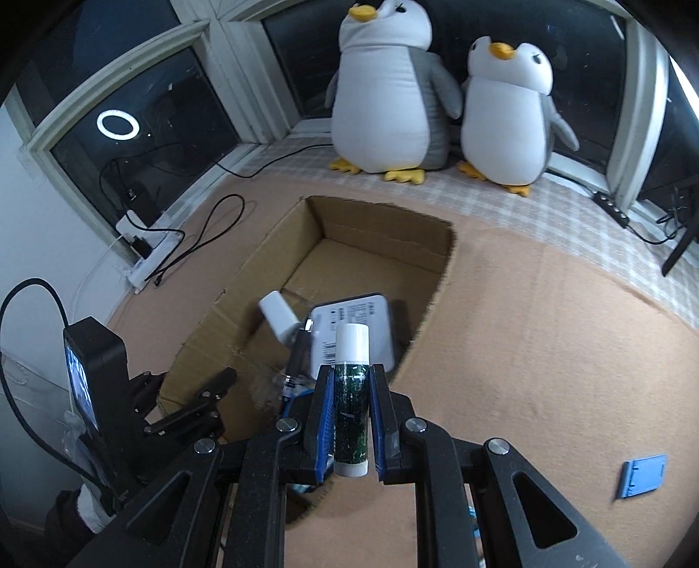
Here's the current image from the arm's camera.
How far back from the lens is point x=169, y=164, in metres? 0.423 metres
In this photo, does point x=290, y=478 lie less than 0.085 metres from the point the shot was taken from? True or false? true
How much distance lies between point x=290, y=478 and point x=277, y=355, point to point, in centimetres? 19.3 centimetres
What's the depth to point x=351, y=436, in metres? 0.104 metres
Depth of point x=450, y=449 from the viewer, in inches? 2.5 inches
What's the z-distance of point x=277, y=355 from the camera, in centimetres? 24.8 centimetres
